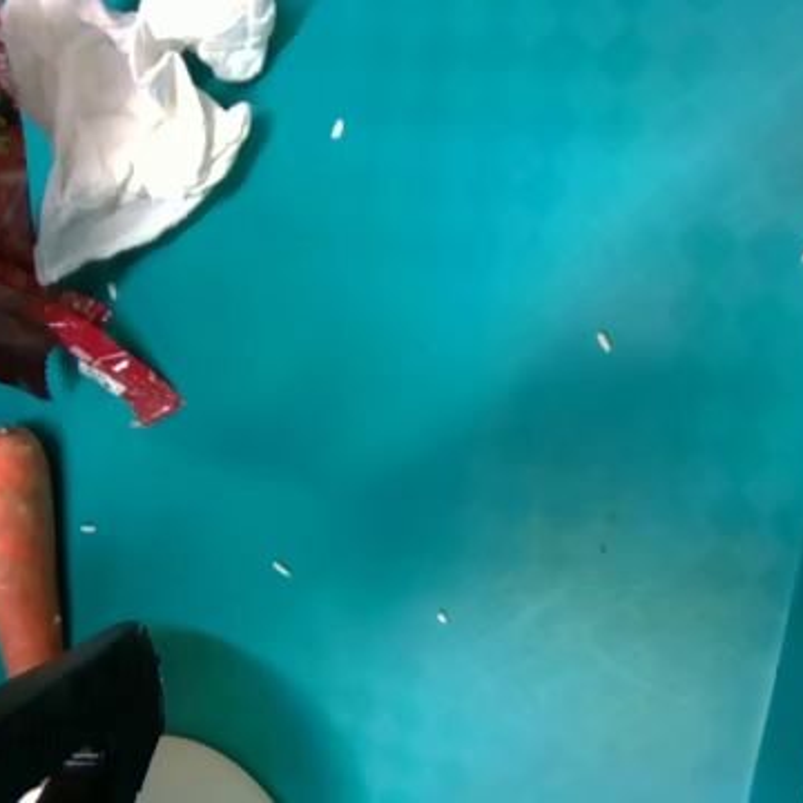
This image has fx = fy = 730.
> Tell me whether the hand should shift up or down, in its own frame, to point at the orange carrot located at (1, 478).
down
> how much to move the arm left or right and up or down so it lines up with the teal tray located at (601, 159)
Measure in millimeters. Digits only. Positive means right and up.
25, 49
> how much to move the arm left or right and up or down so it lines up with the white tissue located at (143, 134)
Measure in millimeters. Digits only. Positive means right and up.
-101, 55
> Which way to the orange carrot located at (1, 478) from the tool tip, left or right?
left
